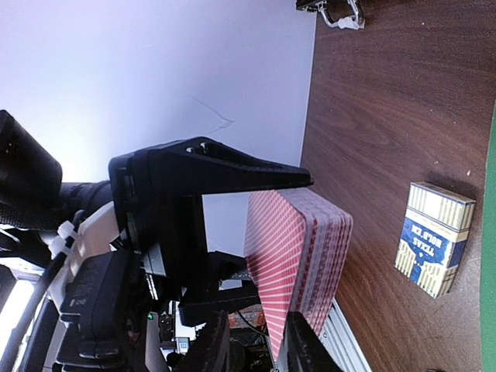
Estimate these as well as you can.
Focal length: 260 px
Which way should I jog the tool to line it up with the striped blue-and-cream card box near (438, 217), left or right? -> Right
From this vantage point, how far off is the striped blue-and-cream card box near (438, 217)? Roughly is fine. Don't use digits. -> Eighteen centimetres
